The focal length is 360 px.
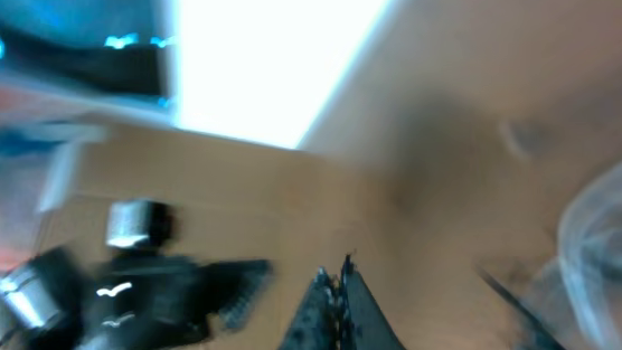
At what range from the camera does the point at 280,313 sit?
0.960m

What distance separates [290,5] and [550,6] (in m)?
0.465

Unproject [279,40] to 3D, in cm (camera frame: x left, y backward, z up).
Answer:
(6.4, -72.8, 27.1)

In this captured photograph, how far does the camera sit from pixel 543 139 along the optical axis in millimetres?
270

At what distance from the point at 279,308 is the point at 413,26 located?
76.7 cm

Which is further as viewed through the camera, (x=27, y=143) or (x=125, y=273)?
(x=27, y=143)

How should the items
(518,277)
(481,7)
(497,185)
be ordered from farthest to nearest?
(481,7) > (497,185) > (518,277)

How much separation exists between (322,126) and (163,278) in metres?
0.600

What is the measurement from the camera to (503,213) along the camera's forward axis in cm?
29.7

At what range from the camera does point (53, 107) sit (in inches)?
39.13

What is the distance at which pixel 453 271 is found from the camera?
1.136 ft

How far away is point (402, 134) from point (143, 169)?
78.0 centimetres

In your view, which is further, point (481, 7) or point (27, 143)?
point (27, 143)

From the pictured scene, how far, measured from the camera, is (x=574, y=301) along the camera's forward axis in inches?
9.06

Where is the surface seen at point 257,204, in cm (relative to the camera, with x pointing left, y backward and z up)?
(15.4, -106.9, -8.5)

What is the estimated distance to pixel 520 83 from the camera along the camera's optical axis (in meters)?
0.297

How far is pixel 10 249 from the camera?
2.813ft

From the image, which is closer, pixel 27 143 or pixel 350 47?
pixel 350 47

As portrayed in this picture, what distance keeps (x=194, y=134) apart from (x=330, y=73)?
486mm

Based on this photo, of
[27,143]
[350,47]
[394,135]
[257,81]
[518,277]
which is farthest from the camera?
[27,143]

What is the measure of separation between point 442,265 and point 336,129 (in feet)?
1.408

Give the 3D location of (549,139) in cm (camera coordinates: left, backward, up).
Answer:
(-18.0, -26.4, 2.7)

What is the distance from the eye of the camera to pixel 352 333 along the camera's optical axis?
64 mm
